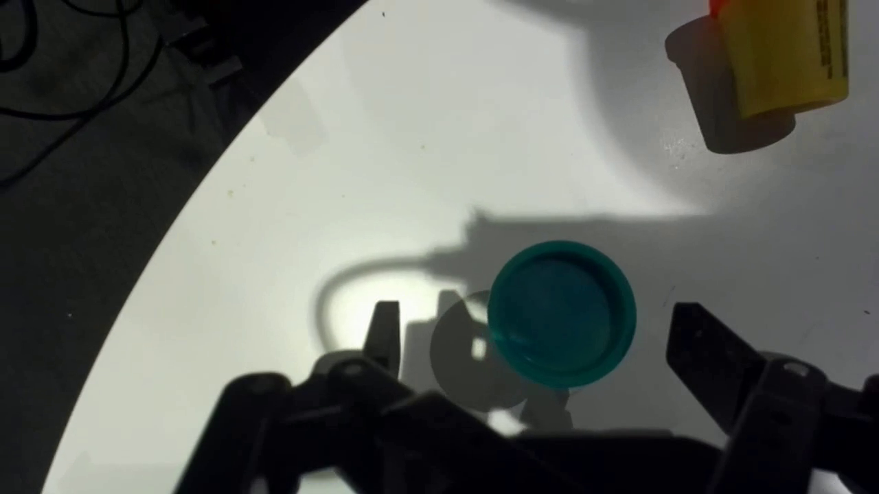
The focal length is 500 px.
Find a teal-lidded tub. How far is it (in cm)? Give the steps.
Location: (561, 314)
Edge pixels: (508, 260), (615, 367)
Span in pixels = √((615 − 508)² + (367 − 260)²) = 151 px
Actual span ≈ 5.2 cm
Depth = focal length × actual span ÷ span in pixels = 500 × 5.2 ÷ 151 = 17.2 cm
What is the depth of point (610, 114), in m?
0.235
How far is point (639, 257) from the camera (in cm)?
22.9
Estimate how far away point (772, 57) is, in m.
0.198
